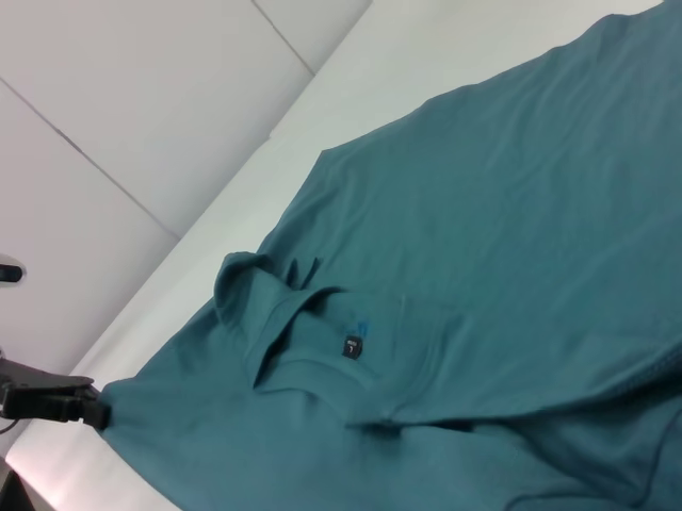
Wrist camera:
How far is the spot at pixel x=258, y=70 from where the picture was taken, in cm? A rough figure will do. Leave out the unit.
113

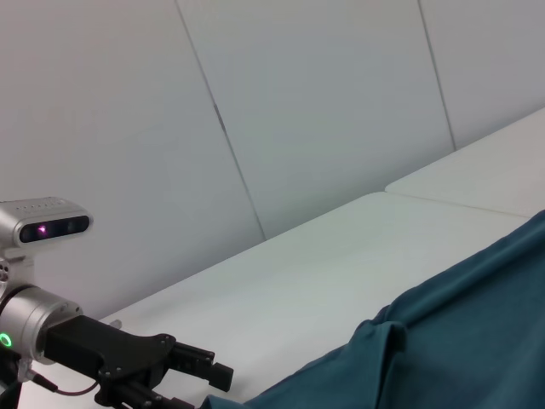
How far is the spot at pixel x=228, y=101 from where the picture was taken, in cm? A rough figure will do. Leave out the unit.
81

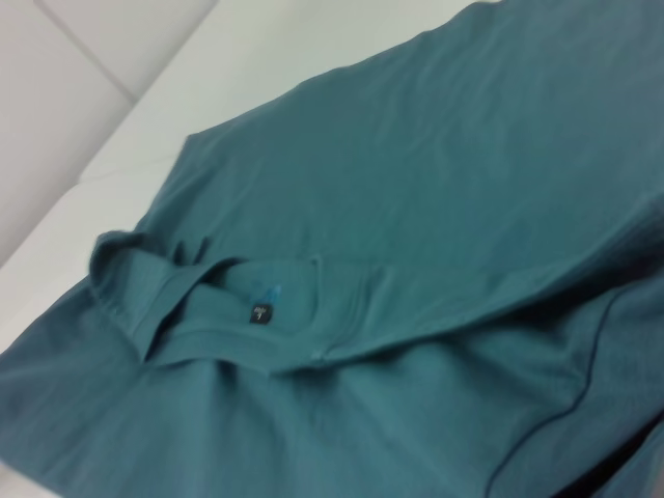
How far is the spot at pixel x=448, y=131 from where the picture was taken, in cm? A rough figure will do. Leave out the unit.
42

